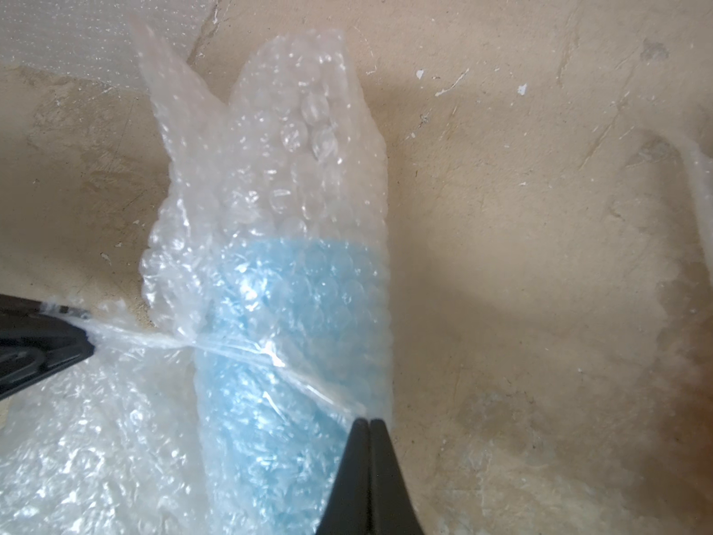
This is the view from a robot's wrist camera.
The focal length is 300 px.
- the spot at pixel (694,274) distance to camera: 15.8 centimeters
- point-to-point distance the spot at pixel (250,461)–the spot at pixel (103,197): 24.1 centimeters
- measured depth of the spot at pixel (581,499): 14.5 centimeters
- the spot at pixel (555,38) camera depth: 20.6 centimeters
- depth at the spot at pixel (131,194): 23.9 centimeters
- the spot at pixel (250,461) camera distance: 10.9 centimeters
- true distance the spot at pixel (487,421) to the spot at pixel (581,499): 5.3 centimeters
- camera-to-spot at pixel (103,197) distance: 24.4 centimeters
